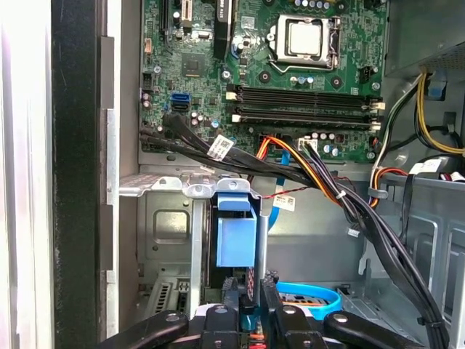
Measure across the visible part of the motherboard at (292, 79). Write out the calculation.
Physical span ≈ 24.3 cm
Endpoints: (141, 76), (380, 81)
Span in pixels = √((380 − 141)² + (81 − 76)²) = 239 px
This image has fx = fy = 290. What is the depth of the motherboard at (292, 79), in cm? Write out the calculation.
Distance = focal length × physical span ÷ span in pixels = 290 × 24.3 ÷ 239 = 29.5 cm
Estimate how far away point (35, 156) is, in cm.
12.3
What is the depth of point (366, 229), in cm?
23.9
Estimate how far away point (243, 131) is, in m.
0.29
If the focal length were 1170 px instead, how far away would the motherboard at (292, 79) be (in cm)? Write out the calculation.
Distance = focal length × physical span ÷ span in pixels = 1170 × 24.3 ÷ 239 = 119.0 cm
